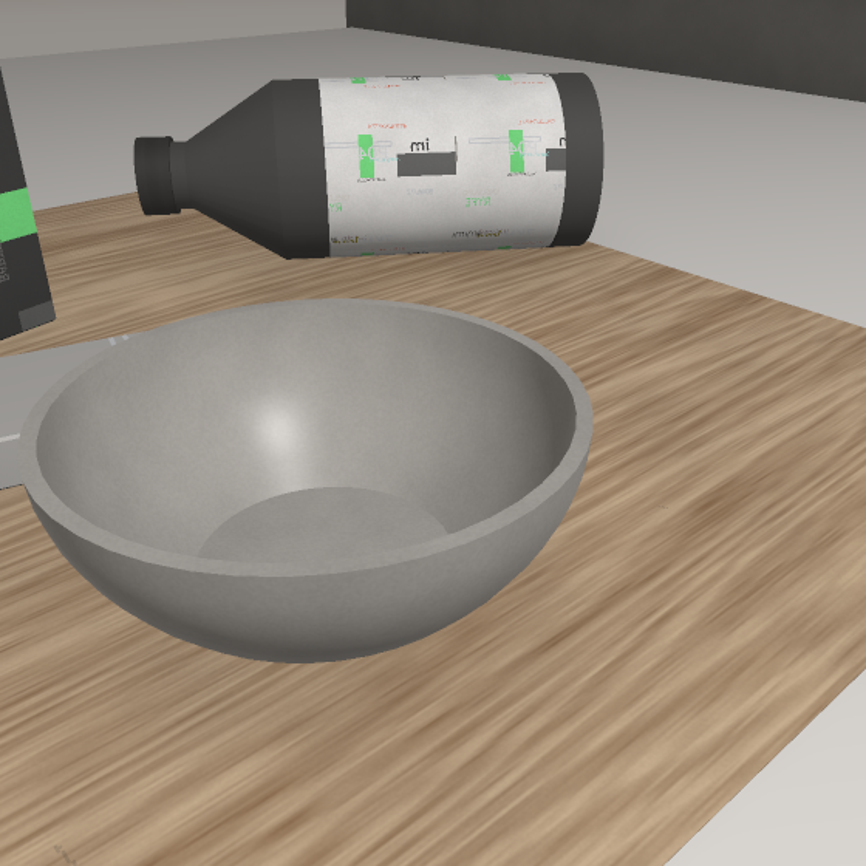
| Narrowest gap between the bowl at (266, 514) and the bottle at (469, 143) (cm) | 12.8 |
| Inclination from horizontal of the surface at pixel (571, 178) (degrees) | 86 |
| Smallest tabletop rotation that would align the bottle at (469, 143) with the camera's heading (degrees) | 82 |
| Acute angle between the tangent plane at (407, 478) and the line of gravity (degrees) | 49 |
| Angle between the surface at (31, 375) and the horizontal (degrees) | 0 |
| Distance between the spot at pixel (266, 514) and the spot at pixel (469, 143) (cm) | 19.0 |
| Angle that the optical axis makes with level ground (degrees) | 30 |
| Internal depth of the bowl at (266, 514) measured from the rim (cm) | 3.9 |
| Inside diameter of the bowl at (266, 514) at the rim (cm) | 10.3 |
